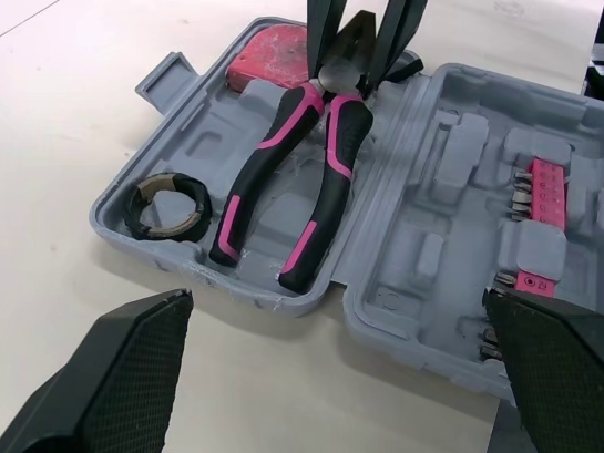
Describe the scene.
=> An open plastic tool case lies on a pale surface, with pliers and a black ring-shaped roll in one half and a bit holder in the other. Dark gripper fingers reach in from the lower corners, and more dark finger-like tips are at the top by the pliers.
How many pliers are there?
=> One
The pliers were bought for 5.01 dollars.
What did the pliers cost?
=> 5.01 dollars
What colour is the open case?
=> Grey
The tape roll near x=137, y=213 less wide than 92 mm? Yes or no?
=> Yes
